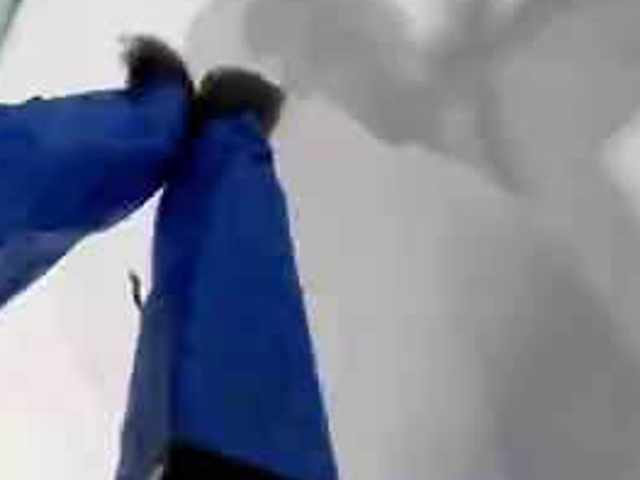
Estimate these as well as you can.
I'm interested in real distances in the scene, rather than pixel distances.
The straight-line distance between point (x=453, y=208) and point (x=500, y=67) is 2.1 cm.
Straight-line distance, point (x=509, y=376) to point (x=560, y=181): 2.8 cm.
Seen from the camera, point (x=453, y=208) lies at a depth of 16.4 cm.
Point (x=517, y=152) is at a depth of 15.8 cm.
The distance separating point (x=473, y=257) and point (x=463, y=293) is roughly 0.5 cm.
